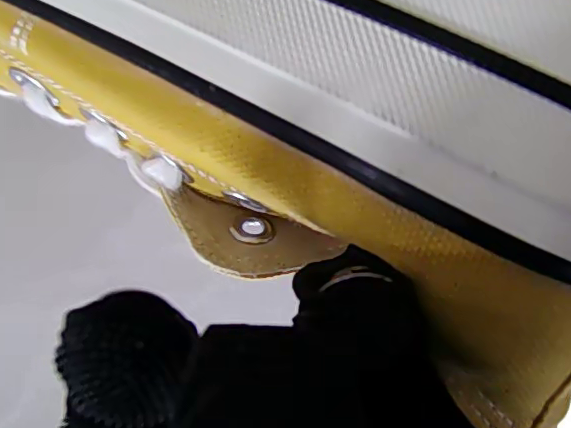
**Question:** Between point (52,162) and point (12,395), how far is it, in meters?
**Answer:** Roughly 0.177 meters.

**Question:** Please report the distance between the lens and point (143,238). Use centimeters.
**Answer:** Roughly 45.2 centimeters.

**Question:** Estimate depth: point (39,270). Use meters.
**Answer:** Roughly 0.406 meters.

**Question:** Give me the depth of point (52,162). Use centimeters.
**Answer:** Roughly 39.0 centimeters.

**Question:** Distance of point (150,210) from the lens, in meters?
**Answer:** Roughly 0.450 meters.

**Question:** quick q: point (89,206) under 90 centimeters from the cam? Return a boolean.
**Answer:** True

